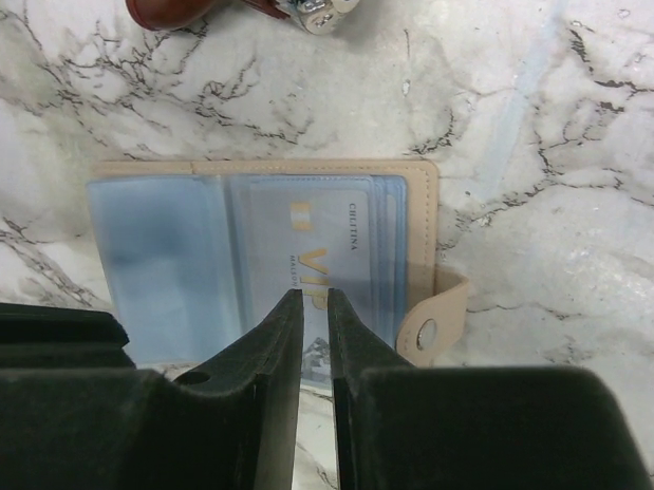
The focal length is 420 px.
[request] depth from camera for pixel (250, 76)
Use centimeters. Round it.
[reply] about 16 centimeters
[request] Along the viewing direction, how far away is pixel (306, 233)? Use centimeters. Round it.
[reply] about 17 centimeters
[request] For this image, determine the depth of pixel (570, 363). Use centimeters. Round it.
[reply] about 15 centimeters
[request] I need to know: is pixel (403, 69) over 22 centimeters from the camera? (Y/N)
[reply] N
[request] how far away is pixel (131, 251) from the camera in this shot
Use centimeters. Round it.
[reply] about 19 centimeters
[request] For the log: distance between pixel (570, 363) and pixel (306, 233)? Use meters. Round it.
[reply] about 0.11 meters
